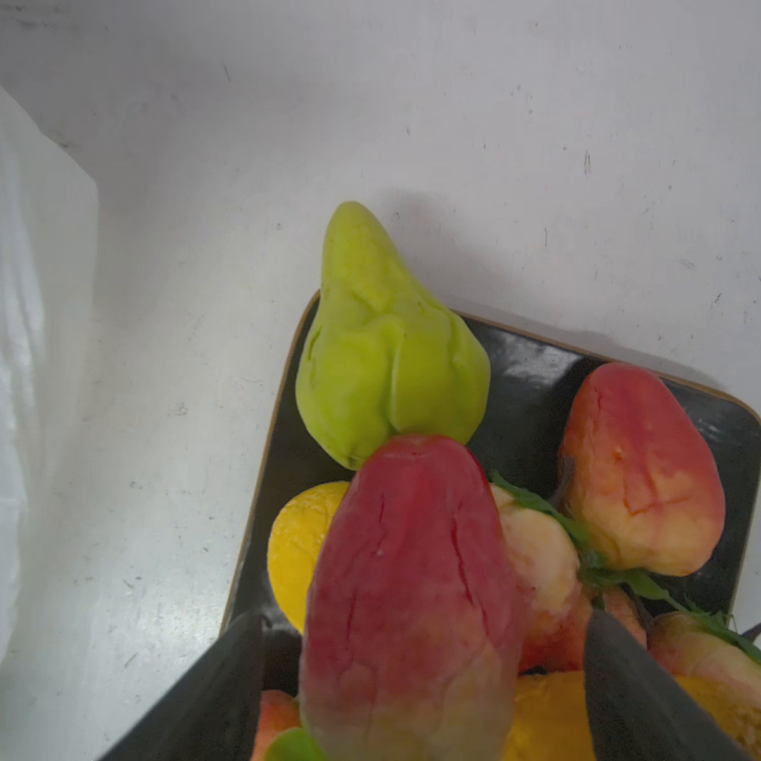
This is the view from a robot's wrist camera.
Rotate the picture 90 degrees clockwise. Does the fruits @ [639, 474] end up above or below the red fruit @ [411, 593]? Answer: below
Suppose the lens is sharp at the distance of the fruits @ [639, 474]. Is the red fruit @ [411, 593] blurry from being behind the focus or in front of the focus? Answer: in front of the focus
With x increasing rightward in the image, would sorting the list [the fruits @ [639, 474], the red fruit @ [411, 593]] by descending x leave it unchanged? Answer: yes
To centre the dark plate @ [527, 389] in view, should the wrist camera pan right or left? Answer: right
Is the pixel column number of the dark plate @ [527, 389] higher than that of the image's centre column? Answer: yes
If someone denied that the fruits @ [639, 474] is farther from the camera than the red fruit @ [411, 593], would they be right or wrong? Answer: wrong
